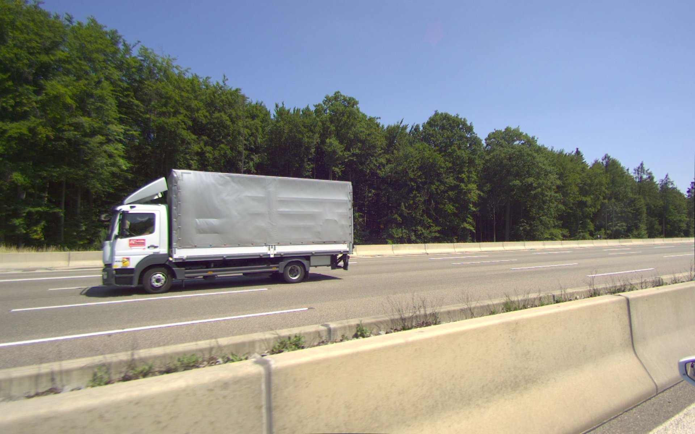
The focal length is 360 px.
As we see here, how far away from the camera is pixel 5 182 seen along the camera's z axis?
119 feet

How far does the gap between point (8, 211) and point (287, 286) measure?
139 feet

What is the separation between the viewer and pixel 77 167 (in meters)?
38.1

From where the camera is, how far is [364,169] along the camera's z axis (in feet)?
213

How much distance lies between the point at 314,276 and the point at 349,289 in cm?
306

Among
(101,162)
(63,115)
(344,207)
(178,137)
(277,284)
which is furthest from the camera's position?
(178,137)

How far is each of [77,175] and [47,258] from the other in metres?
23.9

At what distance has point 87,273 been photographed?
579 inches

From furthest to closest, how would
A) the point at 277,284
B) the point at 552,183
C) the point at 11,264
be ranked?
the point at 552,183 → the point at 11,264 → the point at 277,284

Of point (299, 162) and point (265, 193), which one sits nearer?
point (265, 193)

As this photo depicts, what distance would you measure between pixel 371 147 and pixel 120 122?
115 feet

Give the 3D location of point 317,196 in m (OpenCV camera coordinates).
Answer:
(-1.20, -0.82, 12.89)

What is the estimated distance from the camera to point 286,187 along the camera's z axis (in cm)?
1226

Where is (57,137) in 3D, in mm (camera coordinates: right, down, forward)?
(-30112, -8084, 36603)

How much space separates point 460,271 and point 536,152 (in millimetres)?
65229

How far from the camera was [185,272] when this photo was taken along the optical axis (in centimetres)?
1098

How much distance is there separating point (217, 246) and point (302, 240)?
2.81m

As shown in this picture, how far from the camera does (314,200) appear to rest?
42.0 ft

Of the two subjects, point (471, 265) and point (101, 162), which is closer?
point (471, 265)

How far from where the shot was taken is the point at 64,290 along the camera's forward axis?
10284mm

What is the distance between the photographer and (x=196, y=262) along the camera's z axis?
429 inches

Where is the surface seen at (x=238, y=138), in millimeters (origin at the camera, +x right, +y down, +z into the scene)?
(-15620, -10970, 50030)

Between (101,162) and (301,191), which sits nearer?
(301,191)
